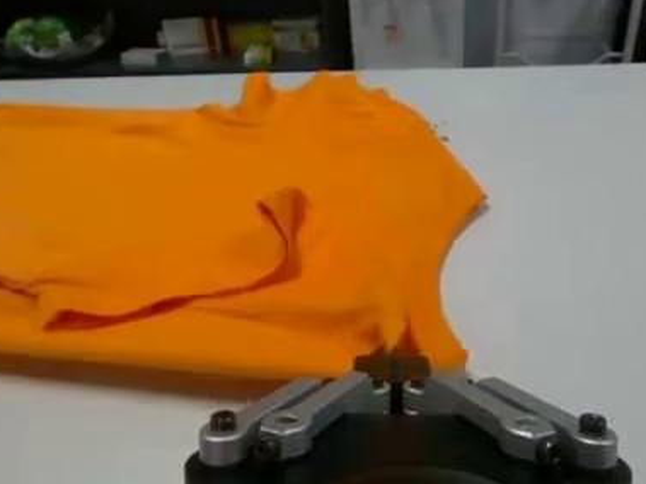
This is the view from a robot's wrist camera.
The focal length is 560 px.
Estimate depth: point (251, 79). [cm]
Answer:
around 54.1 cm
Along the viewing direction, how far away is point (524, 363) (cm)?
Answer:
around 24.8 cm
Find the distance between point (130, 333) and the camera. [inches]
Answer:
around 11.0 in
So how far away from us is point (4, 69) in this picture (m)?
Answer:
around 1.912 m
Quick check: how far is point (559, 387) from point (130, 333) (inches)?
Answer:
around 8.0 in
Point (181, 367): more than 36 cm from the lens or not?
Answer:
no
